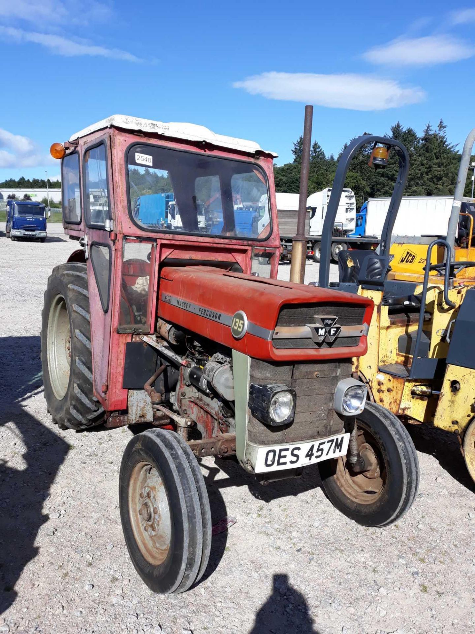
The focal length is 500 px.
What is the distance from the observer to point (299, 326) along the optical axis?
248cm

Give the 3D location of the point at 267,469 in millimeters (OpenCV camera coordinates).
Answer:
(151, 772, 2549)

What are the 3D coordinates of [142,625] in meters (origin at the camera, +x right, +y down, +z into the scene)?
(-0.46, 1.48, 2.42)

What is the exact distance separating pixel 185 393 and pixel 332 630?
159 cm

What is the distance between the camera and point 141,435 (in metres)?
2.79

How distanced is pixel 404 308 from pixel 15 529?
365 centimetres

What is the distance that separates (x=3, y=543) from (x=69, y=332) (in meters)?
1.81

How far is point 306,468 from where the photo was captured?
13.5 feet

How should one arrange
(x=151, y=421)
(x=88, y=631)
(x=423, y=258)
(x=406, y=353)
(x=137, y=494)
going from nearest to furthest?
(x=88, y=631)
(x=137, y=494)
(x=151, y=421)
(x=406, y=353)
(x=423, y=258)

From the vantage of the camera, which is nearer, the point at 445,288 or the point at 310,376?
the point at 310,376

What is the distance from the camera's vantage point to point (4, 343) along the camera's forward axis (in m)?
6.82

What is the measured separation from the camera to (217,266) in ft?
12.1

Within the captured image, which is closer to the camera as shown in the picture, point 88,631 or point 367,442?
point 88,631

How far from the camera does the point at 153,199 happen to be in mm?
3342

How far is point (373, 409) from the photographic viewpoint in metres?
3.25

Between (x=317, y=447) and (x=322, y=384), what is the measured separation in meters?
0.34

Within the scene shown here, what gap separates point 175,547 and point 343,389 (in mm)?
1156

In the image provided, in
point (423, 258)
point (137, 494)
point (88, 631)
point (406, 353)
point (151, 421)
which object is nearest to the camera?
point (88, 631)

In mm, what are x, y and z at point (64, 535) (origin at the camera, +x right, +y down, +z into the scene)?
(-1048, 1322, 3051)

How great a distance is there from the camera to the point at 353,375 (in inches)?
143

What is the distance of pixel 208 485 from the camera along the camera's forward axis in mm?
3656

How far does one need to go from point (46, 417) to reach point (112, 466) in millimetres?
1134
